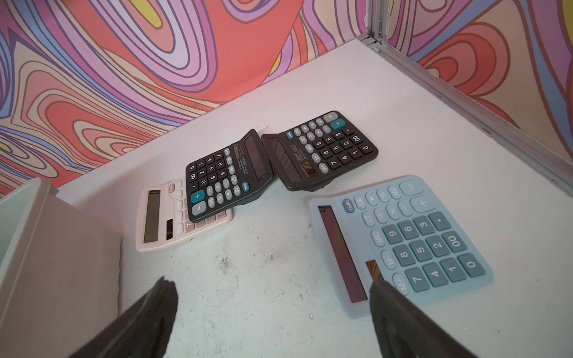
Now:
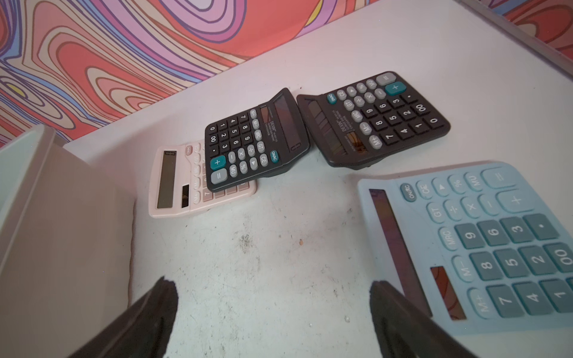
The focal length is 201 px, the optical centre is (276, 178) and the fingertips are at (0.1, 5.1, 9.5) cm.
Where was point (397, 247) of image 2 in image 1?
[341, 249]
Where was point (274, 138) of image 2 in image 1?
[245, 171]
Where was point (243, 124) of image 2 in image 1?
[219, 161]
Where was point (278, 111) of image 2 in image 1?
[248, 148]
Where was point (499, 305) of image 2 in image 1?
[413, 283]
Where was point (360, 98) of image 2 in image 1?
[311, 134]
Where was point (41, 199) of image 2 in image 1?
[38, 244]
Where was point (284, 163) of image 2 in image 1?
[254, 192]
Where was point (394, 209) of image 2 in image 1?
[338, 220]
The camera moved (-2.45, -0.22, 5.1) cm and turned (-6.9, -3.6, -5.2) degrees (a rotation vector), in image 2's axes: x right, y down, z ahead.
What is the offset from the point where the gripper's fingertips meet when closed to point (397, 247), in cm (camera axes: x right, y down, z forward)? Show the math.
In image 1: (341, 249)
Lens distortion: small
With the camera's turn undone = (341, 249) rotated by (6.9, 3.6, 5.2) degrees = (347, 230)
Shift in x = 347 - 397 = -50 px
Pixels from centre = 347 - 276 = 71 px
Depth = (focal length * move right - pixels from centre * move ahead) / shift = (201 * (-2.45) - 71 * 5.1) / (-50) = (-492.45 - 362.1) / (-50) = -854.55 / (-50) = 17.1 cm
Right of the camera: about 10.4 cm
Down from the camera: about 5.5 cm
From the fingertips = (right, down, depth) - fingertips = (10.4, 5.5, 17.1) - (0.1, 5.1, 9.5) = (10.3, 0.4, 7.6) cm
Between the fingers? no
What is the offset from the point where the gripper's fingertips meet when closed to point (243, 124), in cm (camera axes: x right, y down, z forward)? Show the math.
In image 1: (219, 161)
Lens distortion: small
With the camera's turn undone = (219, 161) rotated by (6.9, 3.6, 5.2) degrees = (234, 132)
Shift in x = 234 - 243 = -9 px, too small to triangulate
Depth by eye: about 31.0 cm
Right of the camera: about -5.1 cm
Down from the camera: about -7.8 cm
From the fingertips = (right, down, depth) - fingertips = (-5.1, -7.8, 31.0) - (0.1, 5.1, 9.5) = (-5.2, -12.9, 21.5) cm
Between the fingers? no
